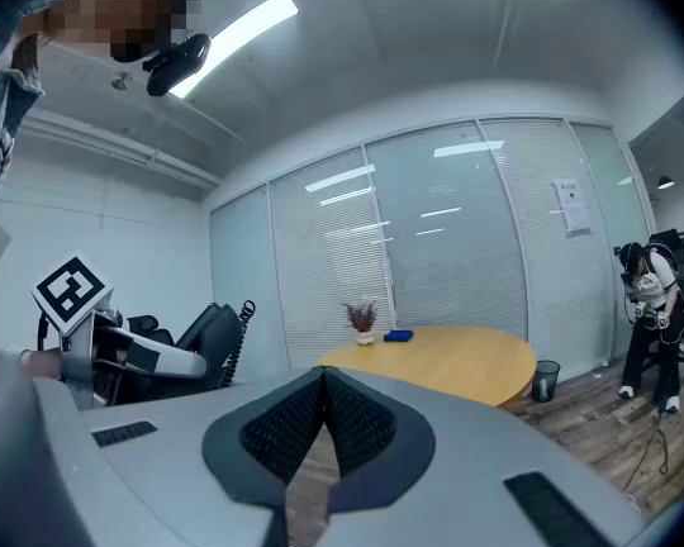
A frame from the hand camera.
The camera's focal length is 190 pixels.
Query: please estimate depth for pixel column 180, row 286
Answer in a sentence.
Result: I'd estimate 1.78 meters.
Query: Judging by depth only, is pixel column 411, row 257 nearer to the viewer than the small plant seen at column 360, row 318? Write 1 for yes and 0 for no.
Result: 0
Query: What's the range from the camera to pixel column 405, row 181? Tell me briefly.
Result: 1.44 meters from the camera.
Query: How far into the scene is pixel column 361, row 129, counting from the camera? Tell me briefly.
Result: Around 1.55 meters.
Query: Which would the camera see as farther away: pixel column 185, row 222 or pixel column 160, row 322? Answer in a sentence.
Result: That would be pixel column 185, row 222.
